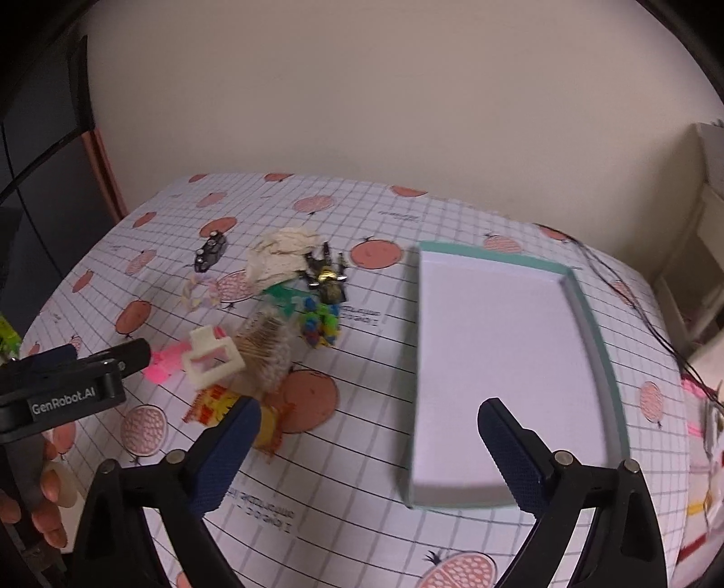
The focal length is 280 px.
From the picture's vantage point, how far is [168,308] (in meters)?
0.305

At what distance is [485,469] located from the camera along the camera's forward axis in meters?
0.194

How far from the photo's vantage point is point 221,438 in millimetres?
74

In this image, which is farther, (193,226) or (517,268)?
(193,226)

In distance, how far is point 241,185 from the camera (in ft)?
1.751

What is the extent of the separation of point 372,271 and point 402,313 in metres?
0.076

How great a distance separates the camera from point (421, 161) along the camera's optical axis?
0.487 metres

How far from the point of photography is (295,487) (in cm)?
18.8

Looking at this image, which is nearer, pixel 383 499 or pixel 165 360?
pixel 383 499

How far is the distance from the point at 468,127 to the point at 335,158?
290mm

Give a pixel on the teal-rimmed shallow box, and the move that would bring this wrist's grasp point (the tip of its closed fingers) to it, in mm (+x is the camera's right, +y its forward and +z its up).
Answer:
(602, 358), offset (272, 105, -9)

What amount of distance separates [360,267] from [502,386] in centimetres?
21.9

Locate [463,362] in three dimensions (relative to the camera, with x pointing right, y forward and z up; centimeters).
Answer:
(9.4, 26.0, -4.3)

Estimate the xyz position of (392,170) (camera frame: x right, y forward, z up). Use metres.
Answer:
(0.055, 0.523, 0.309)

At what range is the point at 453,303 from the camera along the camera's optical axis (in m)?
0.306

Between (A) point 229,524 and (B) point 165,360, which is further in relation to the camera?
(B) point 165,360

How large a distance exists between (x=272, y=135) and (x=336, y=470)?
2.251 ft

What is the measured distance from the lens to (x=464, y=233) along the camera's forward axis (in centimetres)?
40.3
